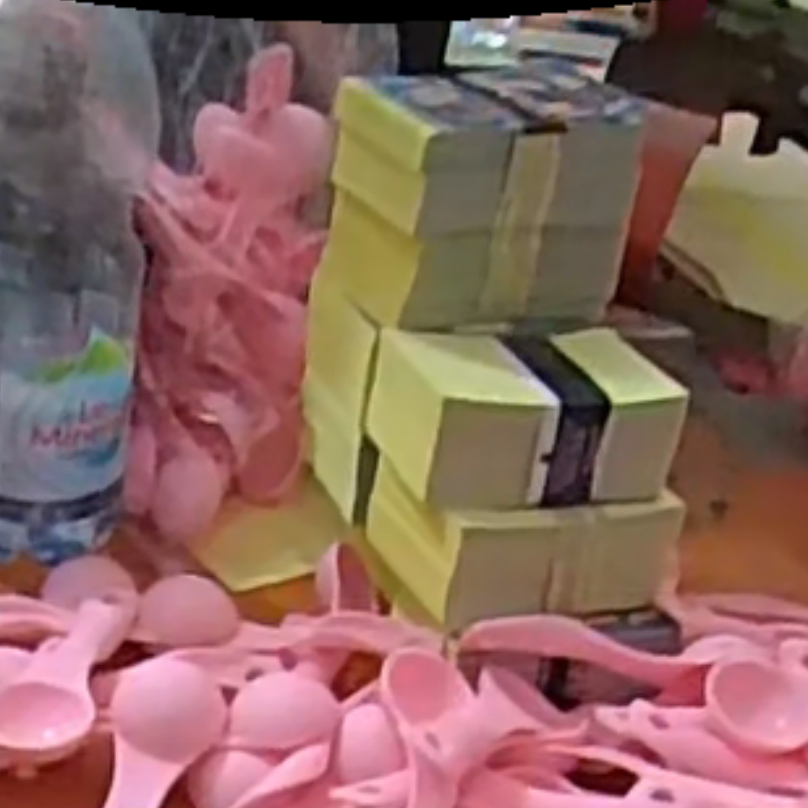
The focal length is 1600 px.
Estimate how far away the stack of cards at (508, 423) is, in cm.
57.1
